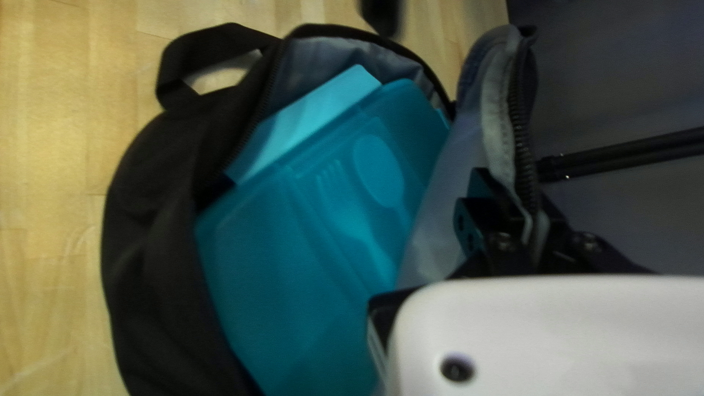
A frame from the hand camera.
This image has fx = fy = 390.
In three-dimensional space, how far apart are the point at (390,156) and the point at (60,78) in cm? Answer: 21.6 cm
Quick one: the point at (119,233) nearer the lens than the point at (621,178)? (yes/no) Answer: Yes.
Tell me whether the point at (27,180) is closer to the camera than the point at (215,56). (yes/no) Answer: Yes.
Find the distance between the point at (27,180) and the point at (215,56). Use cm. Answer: Around 15.1 cm.
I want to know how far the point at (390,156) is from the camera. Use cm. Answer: I'd estimate 26.6 cm.
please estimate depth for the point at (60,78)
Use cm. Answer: It's about 24.1 cm away.
